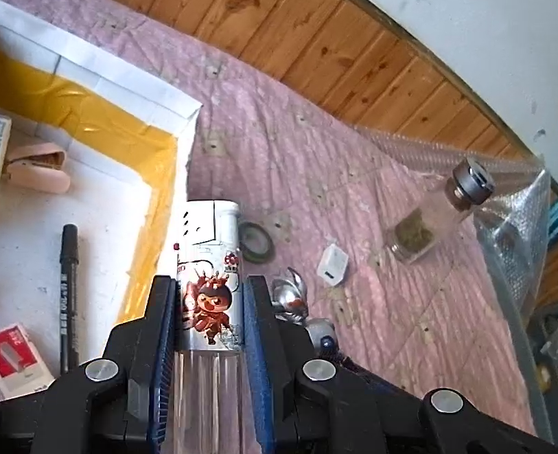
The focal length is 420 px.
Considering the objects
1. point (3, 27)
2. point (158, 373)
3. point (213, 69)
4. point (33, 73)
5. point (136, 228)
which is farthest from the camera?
point (213, 69)

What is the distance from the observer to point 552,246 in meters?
1.07

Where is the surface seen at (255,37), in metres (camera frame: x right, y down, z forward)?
(-0.033, -0.327, 0.683)

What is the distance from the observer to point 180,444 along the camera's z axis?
0.10 meters

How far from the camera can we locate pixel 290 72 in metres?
0.74

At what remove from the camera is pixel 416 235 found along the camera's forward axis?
25.10 inches

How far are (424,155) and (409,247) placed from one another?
0.34 metres

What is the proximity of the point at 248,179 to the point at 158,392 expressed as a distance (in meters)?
0.46

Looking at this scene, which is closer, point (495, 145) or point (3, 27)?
point (3, 27)

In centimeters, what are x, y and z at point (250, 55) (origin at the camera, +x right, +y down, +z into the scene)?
(-4.5, -30.3, 71.0)

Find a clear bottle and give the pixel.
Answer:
(209, 315)

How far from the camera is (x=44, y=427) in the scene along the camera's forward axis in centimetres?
6.0

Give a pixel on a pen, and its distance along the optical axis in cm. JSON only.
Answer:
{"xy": [68, 288], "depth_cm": 28.5}

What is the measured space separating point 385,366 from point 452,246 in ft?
1.36

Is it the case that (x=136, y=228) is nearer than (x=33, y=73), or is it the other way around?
(x=33, y=73)

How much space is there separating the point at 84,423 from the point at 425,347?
563mm

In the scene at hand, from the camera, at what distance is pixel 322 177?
0.65 meters

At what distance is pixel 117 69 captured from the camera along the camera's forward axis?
1.008ft

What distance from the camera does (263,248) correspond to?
465mm

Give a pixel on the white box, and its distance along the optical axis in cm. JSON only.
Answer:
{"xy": [88, 54], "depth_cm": 29.4}

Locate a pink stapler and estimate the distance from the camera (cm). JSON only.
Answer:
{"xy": [36, 167], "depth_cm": 30.8}

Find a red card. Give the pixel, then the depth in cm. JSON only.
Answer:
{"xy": [16, 360], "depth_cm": 22.5}
